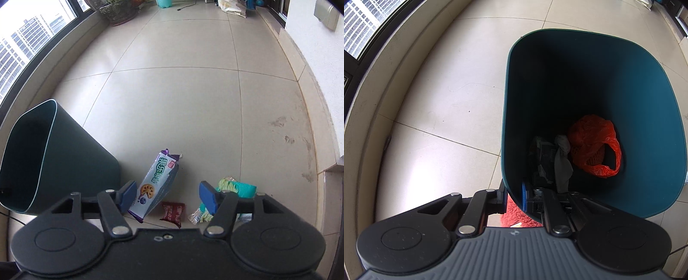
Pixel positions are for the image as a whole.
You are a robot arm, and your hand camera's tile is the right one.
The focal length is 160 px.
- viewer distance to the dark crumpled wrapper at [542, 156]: 341 mm
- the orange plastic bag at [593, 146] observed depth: 313 mm
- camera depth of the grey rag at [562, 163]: 344 mm
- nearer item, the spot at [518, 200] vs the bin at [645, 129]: the spot at [518, 200]
